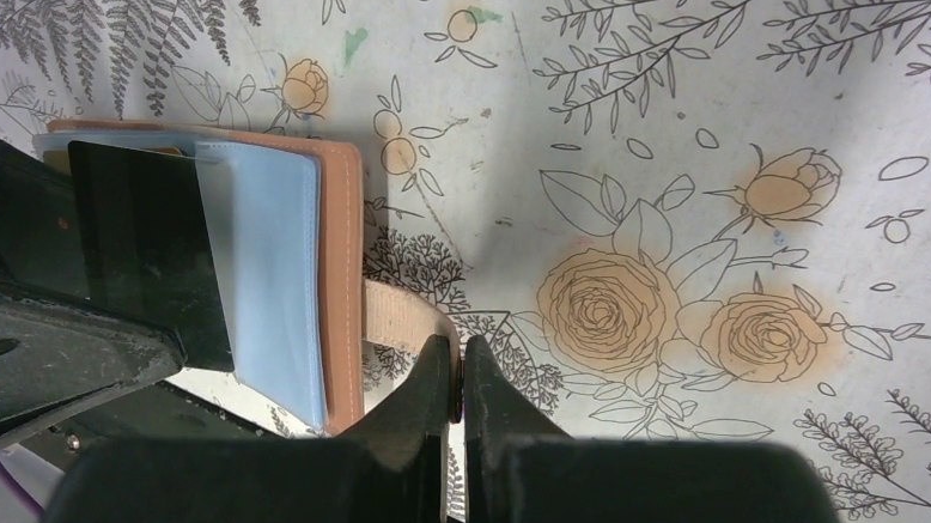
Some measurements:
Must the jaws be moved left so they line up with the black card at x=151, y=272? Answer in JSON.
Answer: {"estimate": true}
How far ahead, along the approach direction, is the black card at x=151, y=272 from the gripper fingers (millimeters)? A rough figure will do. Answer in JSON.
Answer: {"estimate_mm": 41}
